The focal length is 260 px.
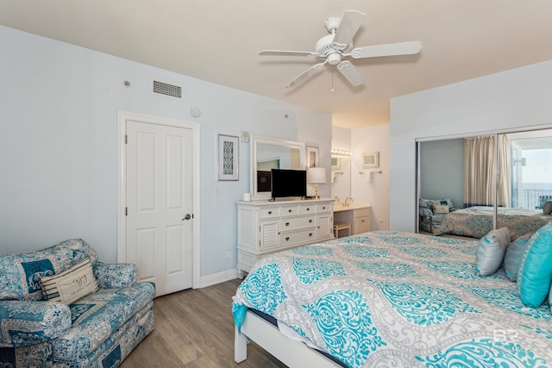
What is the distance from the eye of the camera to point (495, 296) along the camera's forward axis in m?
1.28

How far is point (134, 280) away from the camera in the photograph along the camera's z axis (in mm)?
2271

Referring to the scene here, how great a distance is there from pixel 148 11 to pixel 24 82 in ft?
4.40

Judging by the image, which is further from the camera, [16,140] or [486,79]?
[486,79]

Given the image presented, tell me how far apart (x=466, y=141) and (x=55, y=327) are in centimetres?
452

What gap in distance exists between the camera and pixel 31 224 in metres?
2.32

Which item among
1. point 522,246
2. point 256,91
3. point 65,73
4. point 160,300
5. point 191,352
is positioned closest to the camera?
point 522,246

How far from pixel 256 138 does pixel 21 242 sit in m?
2.78

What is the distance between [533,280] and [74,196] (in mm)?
3410

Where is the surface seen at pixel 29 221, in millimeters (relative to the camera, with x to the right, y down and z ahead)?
(-2181, 328, 2314)

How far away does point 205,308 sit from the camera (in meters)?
2.79

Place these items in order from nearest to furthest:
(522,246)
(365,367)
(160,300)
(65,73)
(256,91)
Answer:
1. (365,367)
2. (522,246)
3. (65,73)
4. (160,300)
5. (256,91)

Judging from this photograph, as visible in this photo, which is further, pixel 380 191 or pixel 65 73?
pixel 380 191

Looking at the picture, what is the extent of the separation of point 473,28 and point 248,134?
2.69 meters

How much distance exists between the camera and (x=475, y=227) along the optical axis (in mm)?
3420

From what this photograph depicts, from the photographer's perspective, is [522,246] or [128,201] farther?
[128,201]

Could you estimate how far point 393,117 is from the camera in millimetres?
4117

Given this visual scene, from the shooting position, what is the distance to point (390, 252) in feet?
6.72

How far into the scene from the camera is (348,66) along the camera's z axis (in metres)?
2.18

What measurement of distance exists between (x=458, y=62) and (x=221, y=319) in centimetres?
370

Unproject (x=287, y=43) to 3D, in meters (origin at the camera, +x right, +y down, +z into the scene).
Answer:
(0.11, -1.32, 2.46)

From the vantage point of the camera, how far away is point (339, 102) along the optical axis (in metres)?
4.23

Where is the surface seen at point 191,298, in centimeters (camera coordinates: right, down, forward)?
(-97, 133, 303)
